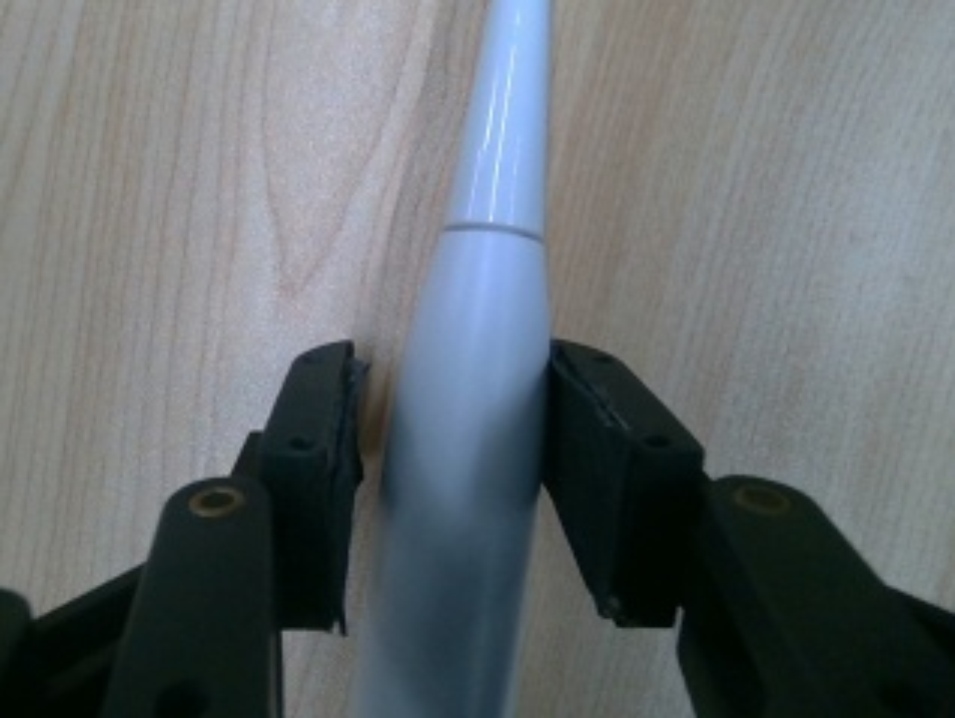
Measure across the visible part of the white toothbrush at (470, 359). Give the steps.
Real size ≈ 2.0 cm
Edges: (404, 351), (544, 368)
Size in the image = √((544 − 404)² + (368 − 351)²) = 141 px
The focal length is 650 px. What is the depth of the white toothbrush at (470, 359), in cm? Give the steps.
Depth = focal length × real size / size in the image = 650 × 2.0 / 141 = 9.2 cm
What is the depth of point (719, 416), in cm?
11.2
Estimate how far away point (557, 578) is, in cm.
11.3
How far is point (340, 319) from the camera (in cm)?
11.5
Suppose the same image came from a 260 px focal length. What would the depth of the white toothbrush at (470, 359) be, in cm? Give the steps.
Depth = focal length × real size / size in the image = 260 × 2.0 / 141 = 3.7 cm
